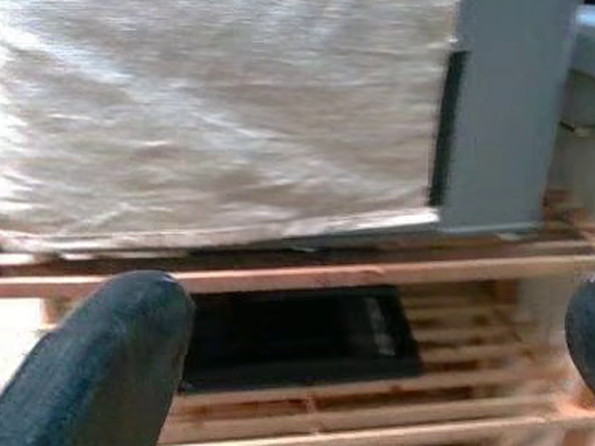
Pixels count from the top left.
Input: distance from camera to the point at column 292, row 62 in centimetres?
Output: 41.2 centimetres.
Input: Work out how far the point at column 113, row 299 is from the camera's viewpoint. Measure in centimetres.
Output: 8.4 centimetres.
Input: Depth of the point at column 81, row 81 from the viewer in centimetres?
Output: 41.0 centimetres.
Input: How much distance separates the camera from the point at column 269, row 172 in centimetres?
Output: 43.9 centimetres.
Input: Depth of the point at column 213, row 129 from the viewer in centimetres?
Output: 42.5 centimetres.
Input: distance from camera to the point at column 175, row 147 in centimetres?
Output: 42.8 centimetres.
